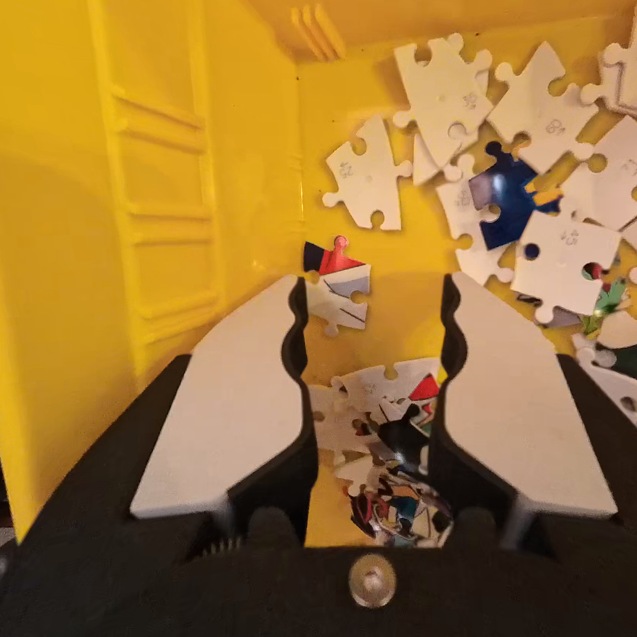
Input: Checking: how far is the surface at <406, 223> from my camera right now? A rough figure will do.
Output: Somewhere near 14 centimetres.
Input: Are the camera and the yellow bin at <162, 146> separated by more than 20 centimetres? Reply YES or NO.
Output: NO.
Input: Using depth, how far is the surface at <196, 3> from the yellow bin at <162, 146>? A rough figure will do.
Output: Somewhere around 4 centimetres.
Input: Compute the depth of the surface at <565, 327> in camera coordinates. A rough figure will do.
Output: Looks like 12 centimetres.
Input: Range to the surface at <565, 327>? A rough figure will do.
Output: The surface at <565, 327> sits about 12 centimetres away.
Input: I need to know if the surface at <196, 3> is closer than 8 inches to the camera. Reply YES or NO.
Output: YES.
